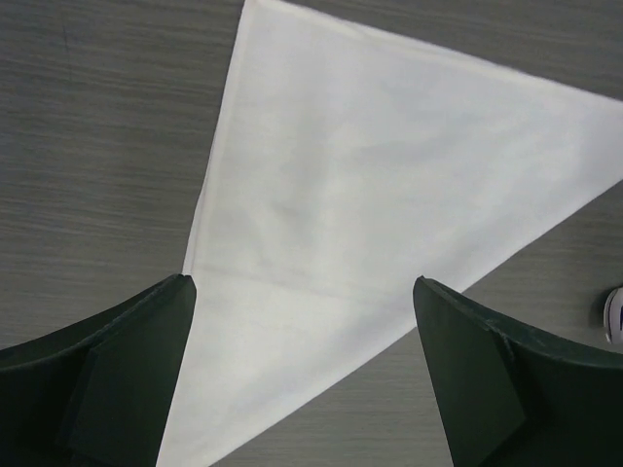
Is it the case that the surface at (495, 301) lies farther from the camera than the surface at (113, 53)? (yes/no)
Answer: Yes
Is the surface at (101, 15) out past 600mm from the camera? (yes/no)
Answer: No
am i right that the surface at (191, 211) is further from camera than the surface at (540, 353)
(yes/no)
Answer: Yes
